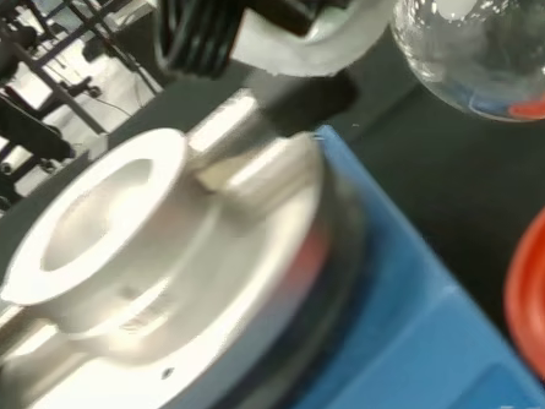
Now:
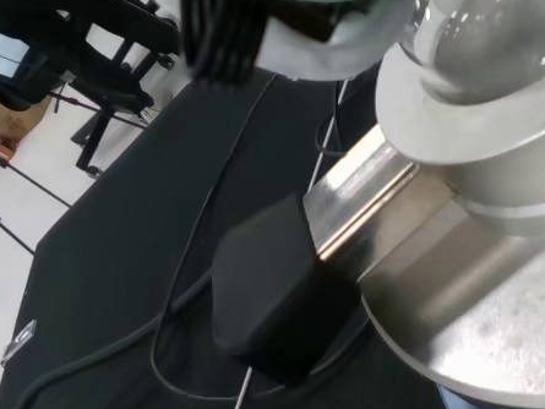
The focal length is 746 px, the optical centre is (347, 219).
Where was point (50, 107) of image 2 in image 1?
out of view
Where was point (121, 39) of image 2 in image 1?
[5, 141]
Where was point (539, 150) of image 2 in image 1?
[65, 302]
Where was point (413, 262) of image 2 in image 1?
[32, 364]
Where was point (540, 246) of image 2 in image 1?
[89, 357]
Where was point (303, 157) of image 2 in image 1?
hidden
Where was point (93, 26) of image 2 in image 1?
out of view
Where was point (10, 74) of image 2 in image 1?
out of view
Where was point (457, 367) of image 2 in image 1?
out of view
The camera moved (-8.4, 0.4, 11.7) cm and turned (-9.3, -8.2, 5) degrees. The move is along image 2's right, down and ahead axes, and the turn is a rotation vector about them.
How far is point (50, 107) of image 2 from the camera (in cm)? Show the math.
In image 1: out of view, so can't triangulate
Depth by eye ≈ 425.2 cm
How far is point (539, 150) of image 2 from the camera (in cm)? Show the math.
In image 1: (65, 302)
Lens distortion: small
Corrected for the turn = (65, 302) rotated by (9.3, 8.2, -5) degrees = (186, 198)
Disparity in x = 186 - 539 = -353 px
Pixels from centre = 186 - 347 = -161 px
Depth = (focal length · move right - pixels from centre · move ahead) / disparity = (746 · (-8.4) - (-161) · 11.7) / (-353) = (-6266.4 - (-1883.7)) / (-353) = -4382.7 / (-353) = 12.4 cm
